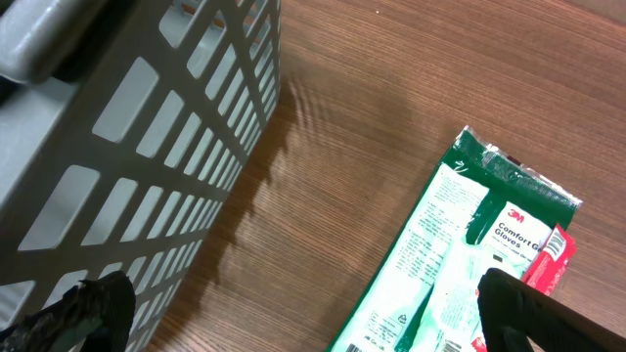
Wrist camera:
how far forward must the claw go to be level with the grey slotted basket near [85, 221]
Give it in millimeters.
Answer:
23 mm.
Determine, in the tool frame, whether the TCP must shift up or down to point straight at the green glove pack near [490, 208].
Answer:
Down.
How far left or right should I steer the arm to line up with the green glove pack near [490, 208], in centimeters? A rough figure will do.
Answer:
18 cm right.
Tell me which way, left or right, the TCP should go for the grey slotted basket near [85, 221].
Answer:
Left.
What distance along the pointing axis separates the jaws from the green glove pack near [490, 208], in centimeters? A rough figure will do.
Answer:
20 cm.
